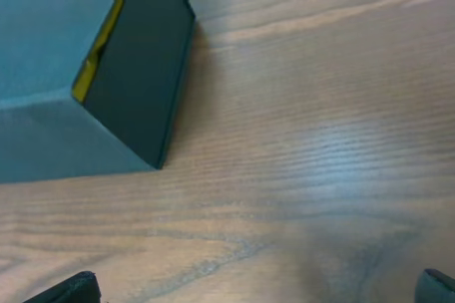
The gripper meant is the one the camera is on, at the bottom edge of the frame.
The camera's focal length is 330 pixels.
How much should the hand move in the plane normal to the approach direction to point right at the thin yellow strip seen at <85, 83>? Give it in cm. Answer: Jog 9.4 centimeters left and 4.5 centimeters up.
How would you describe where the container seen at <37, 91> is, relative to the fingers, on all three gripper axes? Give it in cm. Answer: That's 12.1 centimeters left, 4.1 centimeters up and 11.1 centimeters forward.
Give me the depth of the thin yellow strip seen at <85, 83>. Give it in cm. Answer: Looks like 18.0 centimeters.
